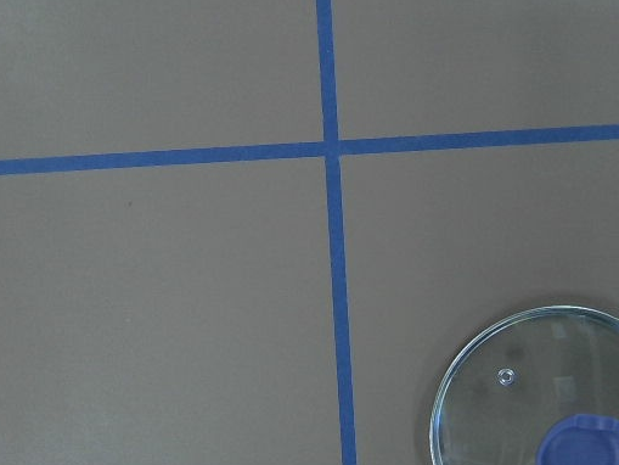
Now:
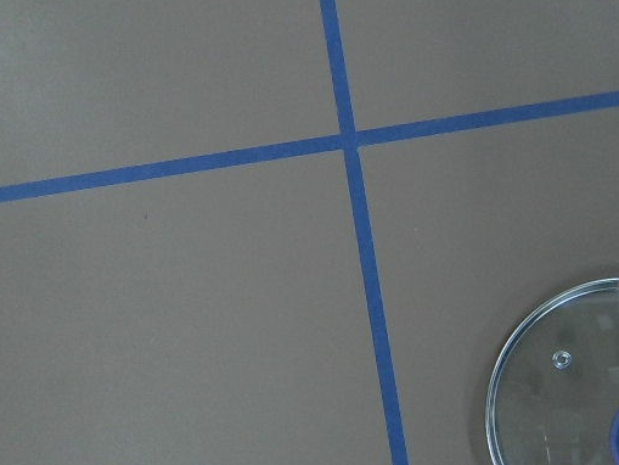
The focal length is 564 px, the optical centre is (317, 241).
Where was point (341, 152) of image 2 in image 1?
[322, 159]
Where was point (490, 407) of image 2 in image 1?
[436, 411]
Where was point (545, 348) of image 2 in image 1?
[493, 364]
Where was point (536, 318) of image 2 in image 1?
[489, 334]
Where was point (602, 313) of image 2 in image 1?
[550, 336]
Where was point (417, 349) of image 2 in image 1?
[375, 353]
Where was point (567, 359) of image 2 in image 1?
[510, 377]
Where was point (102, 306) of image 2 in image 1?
[83, 284]
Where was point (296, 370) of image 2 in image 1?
[260, 361]
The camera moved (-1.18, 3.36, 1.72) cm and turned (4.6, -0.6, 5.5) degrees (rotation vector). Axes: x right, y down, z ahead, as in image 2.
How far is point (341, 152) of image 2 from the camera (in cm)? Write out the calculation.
Match in image 1: (322, 159)
Lens distortion: small
With the camera's turn undone = (322, 159) rotated by (-4.6, 0.6, -5.5) degrees = (322, 204)
Parallax in y = 204 − 152 = 52 px
Pixels from centre = 204 − 241 = -37 px
Depth = (focal length × move down − pixels from centre × move ahead) ÷ parallax = (564 × 3.36 − (-37) × 1.72) ÷ 52 = (1895.04 − (-63.64)) ÷ 52 = 1958.68 ÷ 52 = 37.7 cm
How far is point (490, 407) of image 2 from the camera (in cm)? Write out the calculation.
Match in image 1: (436, 411)
Lens distortion: small
With the camera's turn undone = (436, 411) rotated by (-4.6, 0.6, -5.5) degrees = (464, 449)
Parallax in y = 449 − 407 = 42 px
Pixels from centre = 449 − 241 = 208 px
Depth = (focal length × move down − pixels from centre × move ahead) ÷ parallax = (564 × 3.36 − 208 × 1.72) ÷ 42 = (1895.04 − 357.76) ÷ 42 = 1537.28 ÷ 42 = 36.6 cm
